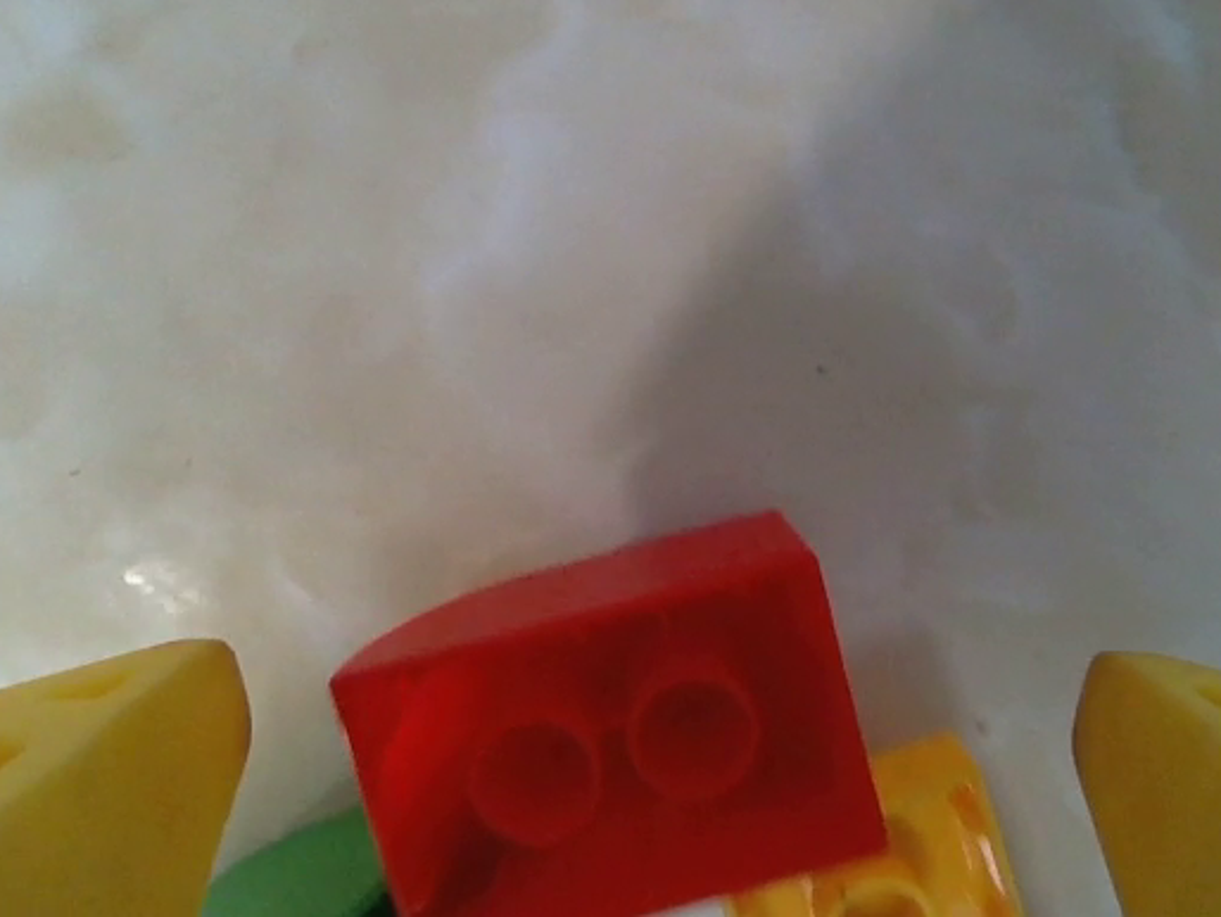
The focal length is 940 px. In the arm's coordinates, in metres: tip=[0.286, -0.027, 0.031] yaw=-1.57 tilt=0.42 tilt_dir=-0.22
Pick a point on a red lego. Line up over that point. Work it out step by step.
Red lego: pixel (618, 725)
Where the gripper would land: (659, 695)
Error right in the picture ≈ -0.005 m
Error up in the picture ≈ -0.001 m
Picture right, in the arm's axes = (cos(yaw), sin(yaw)) = (cos(-1.57), sin(-1.57)) = (0.001, -1.000)
Picture up, in the arm's axes = (-sin(yaw), cos(yaw)) = (1.000, 0.001)
Move = error right · picture right + error up · picture up = -0.005 · (0.001, -1.000) + (-0.001) · (1.000, 0.001) = (-0.001, 0.005) m
New position = tip + move = (0.286, -0.027) + (-0.001, 0.005) = (0.285, -0.022) m
Length of the move = √((-0.001)² + 0.005²) = 0.005 m
Lined up before the move (within 0.02 m)? 0.005 < 0.02, so yes
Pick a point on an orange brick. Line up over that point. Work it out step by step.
Orange brick: pixel (918, 858)
Where the gripper would land: (659, 695)
Error right in the picture ≈ 0.030 m
Error up in the picture ≈ -0.023 m
Picture right, in the arm's axes = (cos(yaw), sin(yaw)) = (cos(-1.57), sin(-1.57)) = (0.001, -1.000)
Picture up, in the arm's axes = (-sin(yaw), cos(yaw)) = (1.000, 0.001)
Move = error right · picture right + error up · picture up = 0.030 · (0.001, -1.000) + (-0.023) · (1.000, 0.001) = (-0.023, -0.030) m
New position = tip + move = (0.286, -0.027) + (-0.023, -0.030) = (0.263, -0.057) m
Length of the move = √((-0.023)² + (-0.030)²) = 0.038 m
Lined up before the move (within 0.02 m)? 0.038 ≥ 0.02, so no
